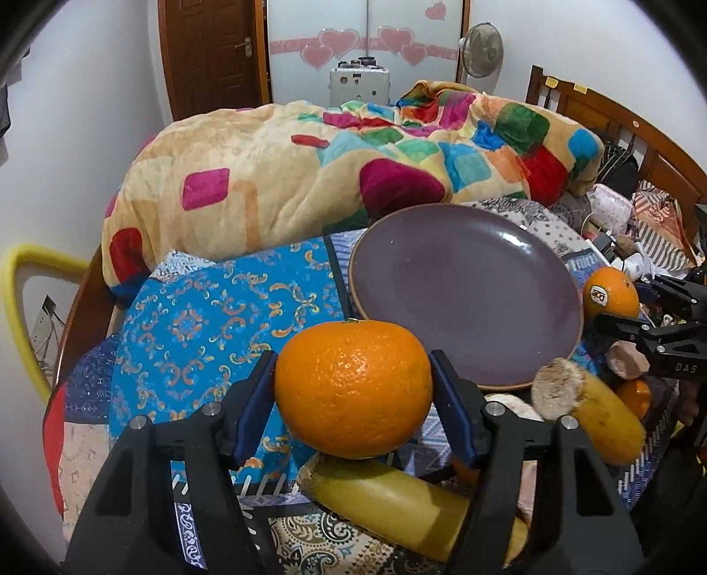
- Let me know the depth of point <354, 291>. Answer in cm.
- roughly 18.3 cm
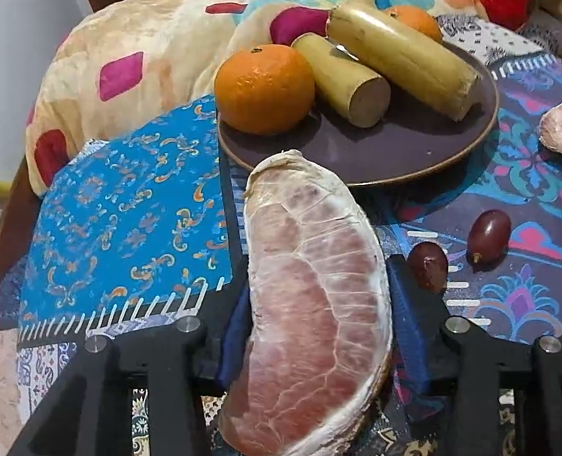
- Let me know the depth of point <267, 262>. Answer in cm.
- roughly 10.4 cm
